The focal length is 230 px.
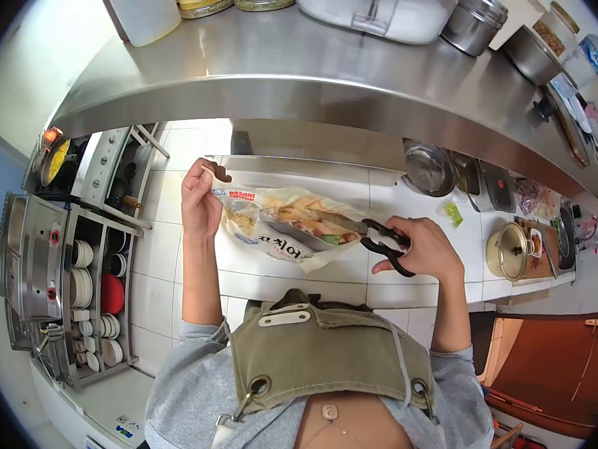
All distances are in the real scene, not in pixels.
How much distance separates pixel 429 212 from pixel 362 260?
0.239 metres

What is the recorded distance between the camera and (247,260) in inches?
19.93

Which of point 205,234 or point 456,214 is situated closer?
point 205,234

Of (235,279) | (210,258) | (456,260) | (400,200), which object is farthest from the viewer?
(400,200)

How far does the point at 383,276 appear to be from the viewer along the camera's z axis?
518 mm

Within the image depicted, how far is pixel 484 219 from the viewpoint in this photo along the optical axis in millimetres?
550

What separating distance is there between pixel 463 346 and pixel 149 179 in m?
1.988

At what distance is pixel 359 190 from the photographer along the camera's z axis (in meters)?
0.552

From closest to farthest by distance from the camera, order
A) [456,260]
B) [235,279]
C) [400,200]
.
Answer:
[456,260] < [235,279] < [400,200]

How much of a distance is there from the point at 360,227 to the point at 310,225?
0.274 ft

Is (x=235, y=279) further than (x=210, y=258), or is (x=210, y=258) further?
(x=235, y=279)

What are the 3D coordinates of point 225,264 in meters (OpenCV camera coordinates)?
(-0.171, 0.092, 0.506)

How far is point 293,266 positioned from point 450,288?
0.327m

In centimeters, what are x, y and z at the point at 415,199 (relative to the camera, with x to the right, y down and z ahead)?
(30.8, -6.5, 54.9)

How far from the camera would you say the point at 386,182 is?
1.845 feet

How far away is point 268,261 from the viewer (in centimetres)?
50.4

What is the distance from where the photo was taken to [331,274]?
50.1cm

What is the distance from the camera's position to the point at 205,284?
1.105ft

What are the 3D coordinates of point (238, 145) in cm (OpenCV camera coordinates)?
(-18.6, -23.9, 65.5)

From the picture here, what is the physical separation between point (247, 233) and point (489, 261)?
67.3 centimetres

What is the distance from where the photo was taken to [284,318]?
0.875ft

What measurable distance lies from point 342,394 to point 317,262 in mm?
288

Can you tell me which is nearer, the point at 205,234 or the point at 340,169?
the point at 205,234
